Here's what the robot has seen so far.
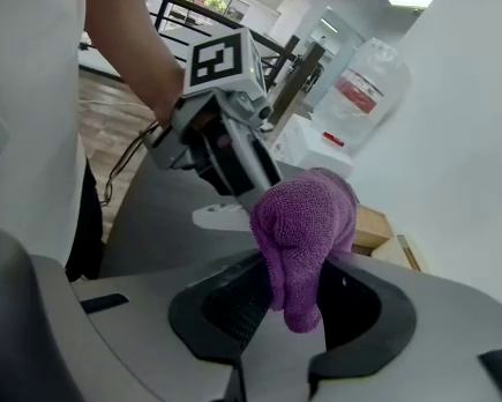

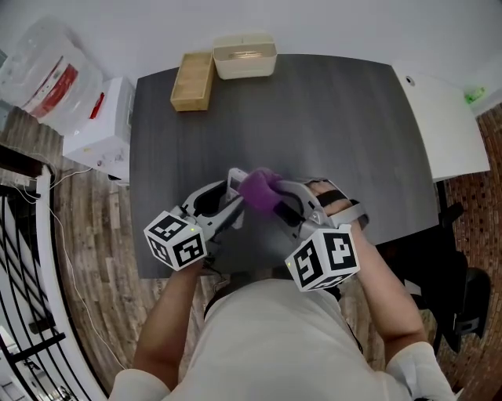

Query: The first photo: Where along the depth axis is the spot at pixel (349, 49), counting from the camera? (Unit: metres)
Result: Depth: 2.56m.
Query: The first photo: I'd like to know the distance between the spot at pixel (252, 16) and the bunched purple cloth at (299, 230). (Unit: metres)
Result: Somewhere around 4.94m.
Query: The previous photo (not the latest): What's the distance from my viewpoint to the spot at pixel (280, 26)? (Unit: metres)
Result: Somewhere near 2.68m.
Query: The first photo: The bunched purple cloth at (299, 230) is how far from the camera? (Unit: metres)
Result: About 0.08m.
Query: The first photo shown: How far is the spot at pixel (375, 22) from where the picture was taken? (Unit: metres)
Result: Maybe 1.83m.
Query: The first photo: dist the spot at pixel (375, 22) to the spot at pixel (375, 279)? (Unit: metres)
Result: Close to 4.89m.
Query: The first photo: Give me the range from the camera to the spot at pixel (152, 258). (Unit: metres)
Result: About 0.31m from the camera.
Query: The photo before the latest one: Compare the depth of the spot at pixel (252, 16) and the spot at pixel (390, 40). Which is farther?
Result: The spot at pixel (252, 16) is further away.
